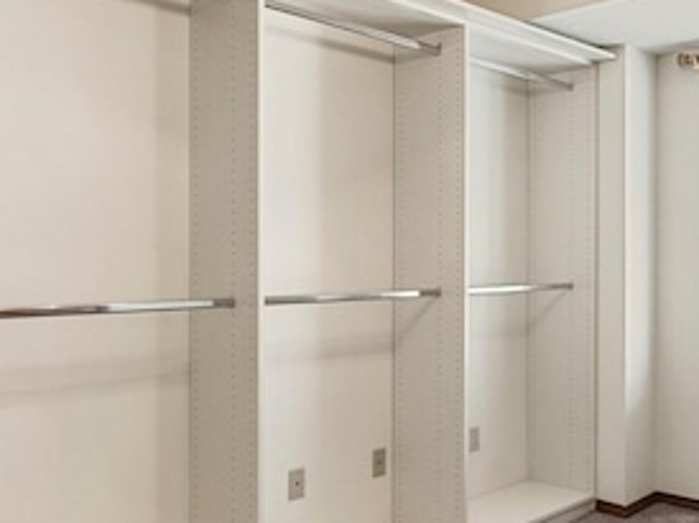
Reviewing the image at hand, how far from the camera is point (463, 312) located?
3.25 meters

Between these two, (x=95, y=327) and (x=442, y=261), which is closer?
(x=95, y=327)

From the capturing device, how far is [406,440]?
3.53m

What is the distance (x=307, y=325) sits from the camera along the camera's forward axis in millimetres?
3336

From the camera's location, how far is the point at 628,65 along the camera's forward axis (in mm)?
3850

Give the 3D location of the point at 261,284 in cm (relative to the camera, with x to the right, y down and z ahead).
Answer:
(-25, 7, 264)

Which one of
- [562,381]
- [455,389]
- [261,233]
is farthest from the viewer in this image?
[562,381]

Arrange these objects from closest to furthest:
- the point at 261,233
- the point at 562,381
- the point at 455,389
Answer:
the point at 261,233 → the point at 455,389 → the point at 562,381

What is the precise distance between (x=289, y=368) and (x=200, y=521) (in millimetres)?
647

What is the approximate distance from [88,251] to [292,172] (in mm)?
840

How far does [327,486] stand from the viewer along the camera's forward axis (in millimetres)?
3413

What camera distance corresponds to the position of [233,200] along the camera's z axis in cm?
275

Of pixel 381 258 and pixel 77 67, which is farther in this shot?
pixel 381 258

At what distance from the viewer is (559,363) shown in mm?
4078

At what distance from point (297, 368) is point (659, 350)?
1.88 metres

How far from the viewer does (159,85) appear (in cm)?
292

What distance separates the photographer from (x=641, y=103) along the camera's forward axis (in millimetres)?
3929

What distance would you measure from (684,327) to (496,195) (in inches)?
44.6

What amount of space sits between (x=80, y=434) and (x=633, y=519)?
2466 mm

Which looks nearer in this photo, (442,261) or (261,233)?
(261,233)

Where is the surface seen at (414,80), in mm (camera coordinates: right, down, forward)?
(281, -744, 3508)

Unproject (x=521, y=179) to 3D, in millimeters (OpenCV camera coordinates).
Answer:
(875, -411, 4192)

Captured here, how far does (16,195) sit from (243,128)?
66cm
